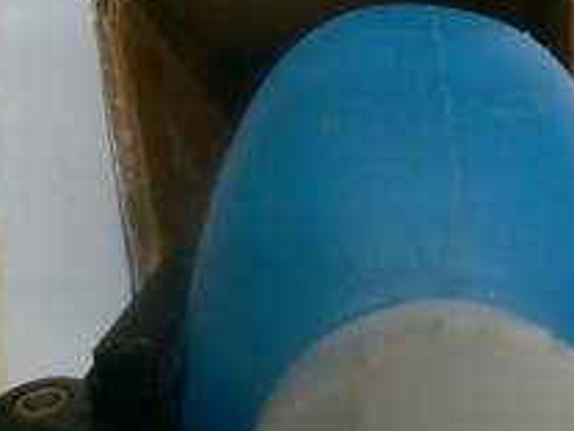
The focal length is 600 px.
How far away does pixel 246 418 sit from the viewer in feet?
0.24

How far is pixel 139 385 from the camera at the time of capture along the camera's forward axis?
7.7 cm

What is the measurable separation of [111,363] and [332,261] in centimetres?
3.1

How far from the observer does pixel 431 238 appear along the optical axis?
0.07 m

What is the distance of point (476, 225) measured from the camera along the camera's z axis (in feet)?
0.23

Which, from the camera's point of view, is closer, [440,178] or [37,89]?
[440,178]

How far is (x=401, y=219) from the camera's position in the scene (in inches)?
2.82

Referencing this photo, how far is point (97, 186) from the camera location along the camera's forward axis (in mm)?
288

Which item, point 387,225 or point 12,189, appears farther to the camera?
point 12,189

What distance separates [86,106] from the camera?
0.28m

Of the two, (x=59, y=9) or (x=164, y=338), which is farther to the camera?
(x=59, y=9)

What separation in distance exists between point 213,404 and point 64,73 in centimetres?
23.9

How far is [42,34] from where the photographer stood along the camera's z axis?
0.907 feet

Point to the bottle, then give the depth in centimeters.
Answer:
(407,230), 7.1 centimeters

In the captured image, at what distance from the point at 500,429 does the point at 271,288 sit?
0.03m

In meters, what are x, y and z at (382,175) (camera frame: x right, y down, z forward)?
(0.012, -0.005, 0.075)

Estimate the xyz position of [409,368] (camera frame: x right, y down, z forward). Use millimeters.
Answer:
(12, 15, 58)

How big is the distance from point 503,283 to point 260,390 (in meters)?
0.03
